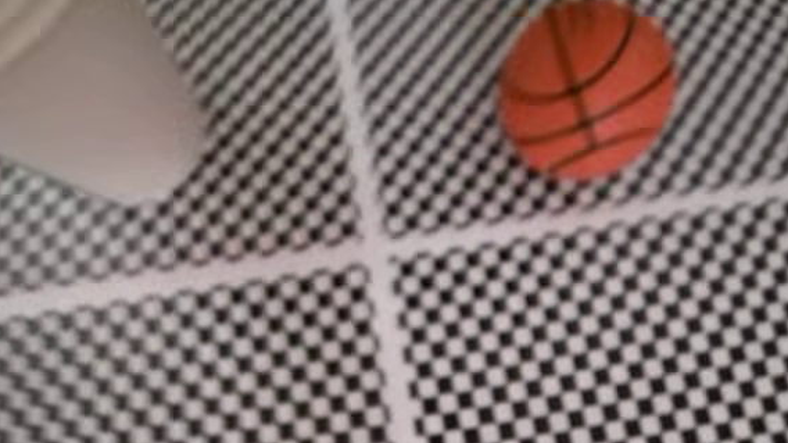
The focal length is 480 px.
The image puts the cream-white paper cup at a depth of 12.3cm.
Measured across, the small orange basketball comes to 5.4cm.
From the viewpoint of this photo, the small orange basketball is 14.3cm away.
